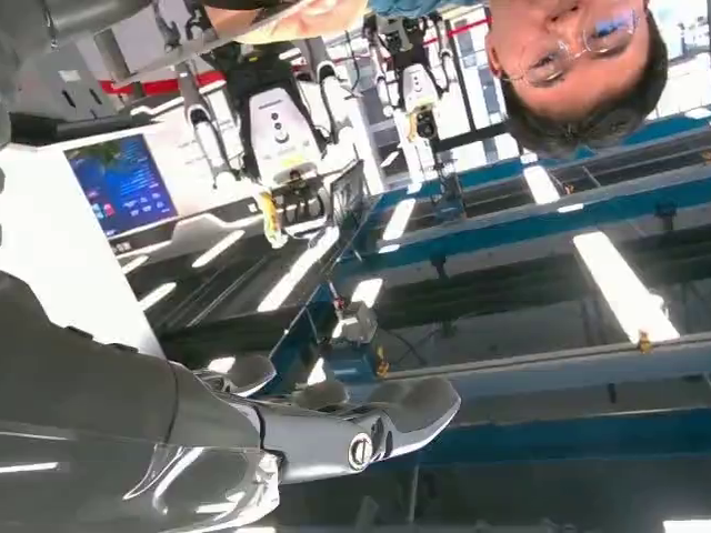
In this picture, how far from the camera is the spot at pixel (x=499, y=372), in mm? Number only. 2188
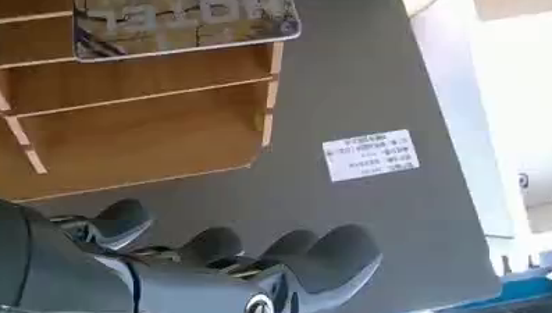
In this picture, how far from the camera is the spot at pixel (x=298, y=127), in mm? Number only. 422
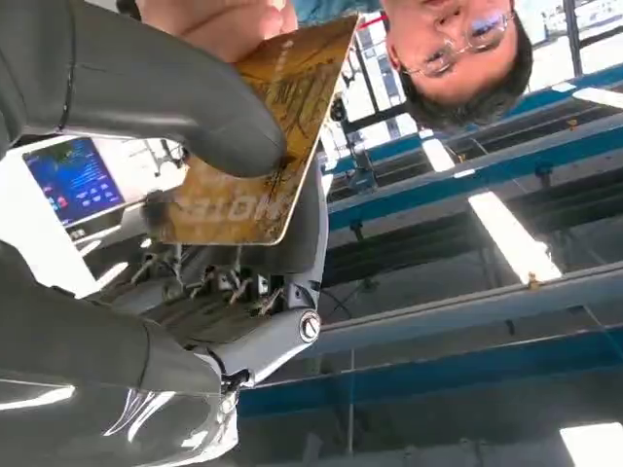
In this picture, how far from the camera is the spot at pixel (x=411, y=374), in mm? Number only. 2101
